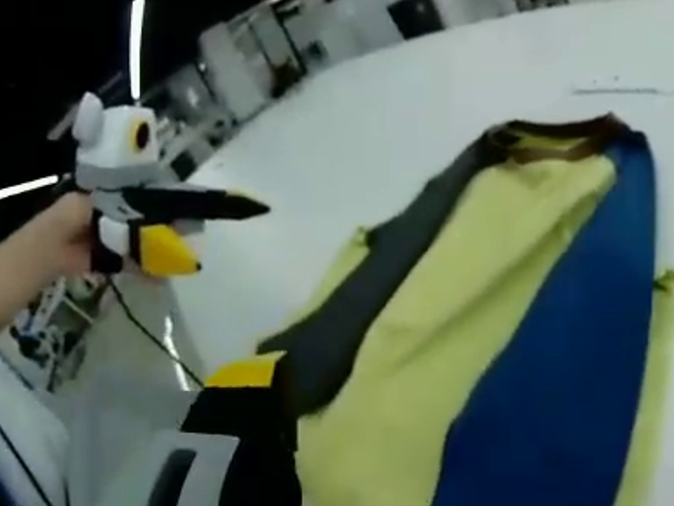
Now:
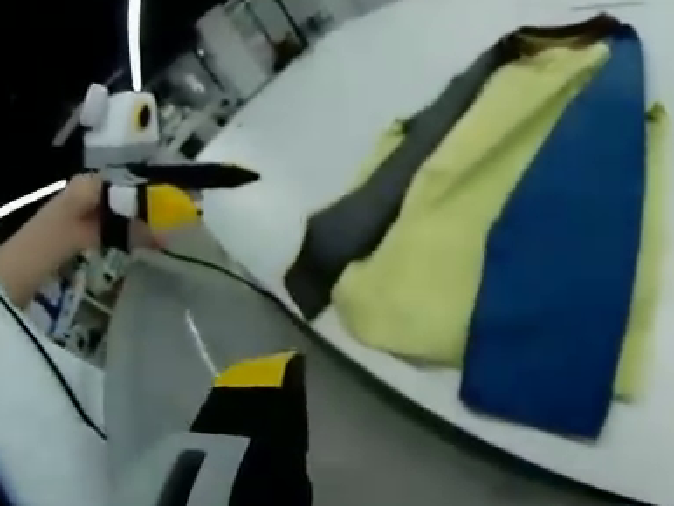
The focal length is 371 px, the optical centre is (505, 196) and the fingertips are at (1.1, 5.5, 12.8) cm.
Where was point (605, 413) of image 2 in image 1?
out of view
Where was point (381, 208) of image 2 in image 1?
[340, 346]
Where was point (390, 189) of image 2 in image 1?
[345, 329]
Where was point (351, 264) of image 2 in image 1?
[301, 419]
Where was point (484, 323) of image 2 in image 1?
out of view
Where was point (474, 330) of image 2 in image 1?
out of view
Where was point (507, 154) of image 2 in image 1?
[480, 315]
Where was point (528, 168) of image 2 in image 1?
[505, 347]
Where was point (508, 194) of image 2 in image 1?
[481, 375]
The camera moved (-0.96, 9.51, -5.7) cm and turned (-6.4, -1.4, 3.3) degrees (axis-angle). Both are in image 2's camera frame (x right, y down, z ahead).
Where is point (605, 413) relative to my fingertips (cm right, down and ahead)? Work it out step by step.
Match in image 1: out of view, so can't triangulate
Depth ≈ 15.7 cm
Right of the camera ≈ 5.0 cm
Down from the camera ≈ 10.8 cm
From the fingertips = (right, down, depth) − fingertips = (5.0, 10.8, 15.7) − (1.1, 5.5, 12.8) = (3.9, 5.3, 2.9) cm
Between the fingers? no
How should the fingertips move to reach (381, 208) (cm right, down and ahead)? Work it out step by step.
Match in image 1: (340, 346)
Lens distortion: too large to triangulate
Depth ≈ 33.2 cm
Right of the camera ≈ -11.5 cm
Down from the camera ≈ 1.1 cm
From the fingertips = (right, down, depth) − fingertips = (-11.5, 1.1, 33.2) − (1.1, 5.5, 12.8) = (-12.6, -4.4, 20.4) cm
Between the fingers? no
